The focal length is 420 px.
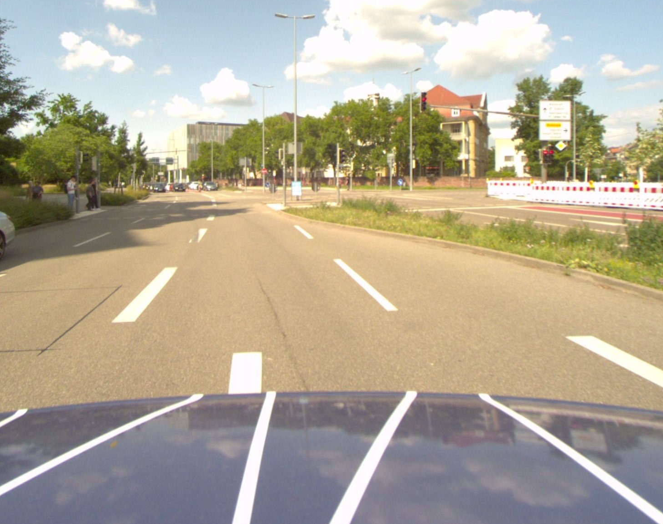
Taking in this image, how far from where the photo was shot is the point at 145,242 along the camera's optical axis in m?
11.1

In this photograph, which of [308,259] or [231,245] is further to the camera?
[231,245]

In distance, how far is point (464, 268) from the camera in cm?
786

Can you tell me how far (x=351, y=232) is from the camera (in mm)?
12120

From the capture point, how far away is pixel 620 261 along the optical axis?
7.68m

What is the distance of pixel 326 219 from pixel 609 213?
479 inches

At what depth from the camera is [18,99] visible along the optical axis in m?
11.5

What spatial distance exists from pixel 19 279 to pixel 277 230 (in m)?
7.57

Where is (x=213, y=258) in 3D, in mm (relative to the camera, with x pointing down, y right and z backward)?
(-64, -2591, -8857)

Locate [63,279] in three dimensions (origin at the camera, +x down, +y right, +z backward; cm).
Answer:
(36, -483, -703)

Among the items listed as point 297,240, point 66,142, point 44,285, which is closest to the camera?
point 44,285

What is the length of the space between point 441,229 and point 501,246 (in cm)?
282

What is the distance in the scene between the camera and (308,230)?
13.4 meters

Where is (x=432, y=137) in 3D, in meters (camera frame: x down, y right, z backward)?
(-23.63, 18.58, -79.18)

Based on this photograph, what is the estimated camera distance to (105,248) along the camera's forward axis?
33.5 ft

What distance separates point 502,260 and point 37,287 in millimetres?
8085

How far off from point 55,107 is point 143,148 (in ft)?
93.9

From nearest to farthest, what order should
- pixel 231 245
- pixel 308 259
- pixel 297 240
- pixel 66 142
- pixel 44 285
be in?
pixel 44 285
pixel 308 259
pixel 231 245
pixel 297 240
pixel 66 142

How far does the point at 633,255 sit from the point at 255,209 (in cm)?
1776

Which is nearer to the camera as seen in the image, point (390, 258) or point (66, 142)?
point (390, 258)

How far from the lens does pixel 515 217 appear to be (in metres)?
17.2

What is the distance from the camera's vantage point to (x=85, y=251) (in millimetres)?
9823
